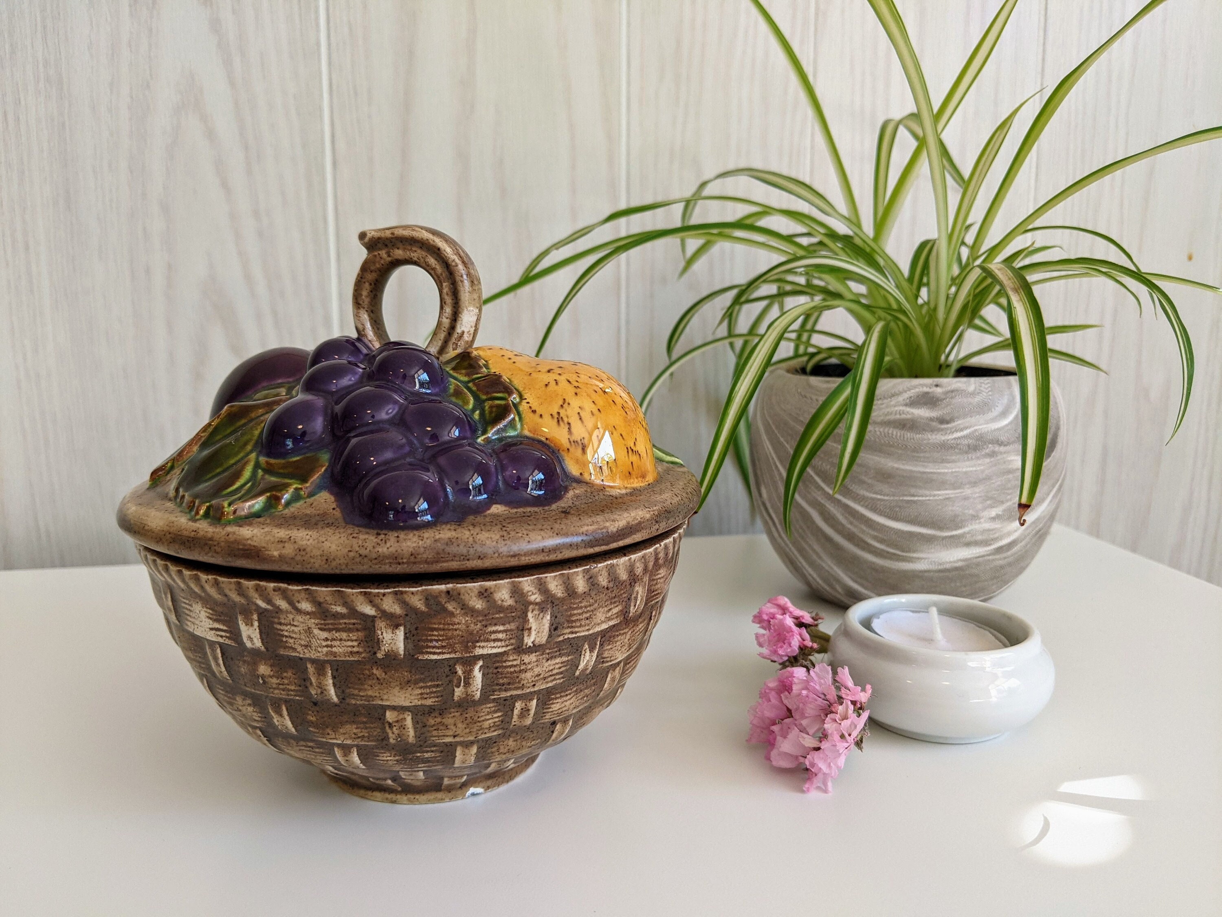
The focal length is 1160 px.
| the gray ceramic planter at pixel (906,489) estimated length (mm) | 119 |
| the lidded ceramic bowl at pixel (431,593) measured width (mm) | 144 |
| the white ceramic tealight holder at pixel (943,673) overall length (mm) | 69 |
| the ceramic lid at pixel (471,534) len (mm) | 135 |
| the lidded ceramic bowl at pixel (431,593) to the ceramic lid at pixel (471,534) straight line (mm) | 17 |
